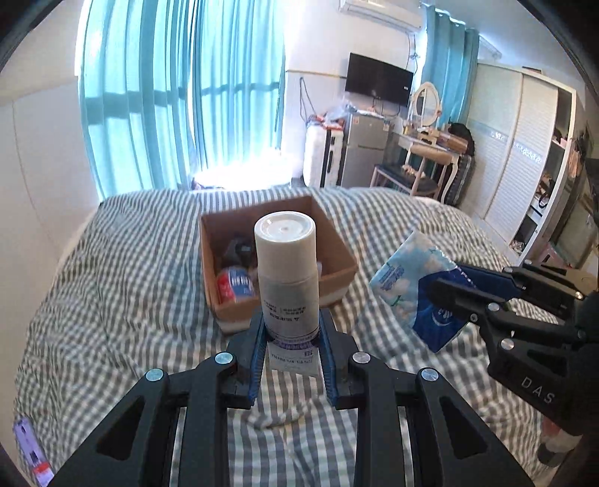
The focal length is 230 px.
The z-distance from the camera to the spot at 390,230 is 17.9 in.
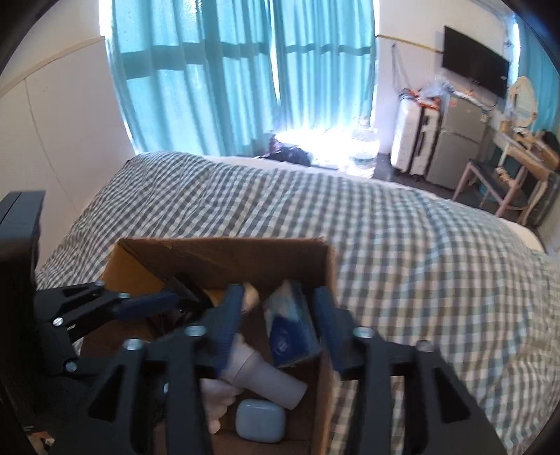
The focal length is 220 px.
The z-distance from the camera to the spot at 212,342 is 2.8 in.
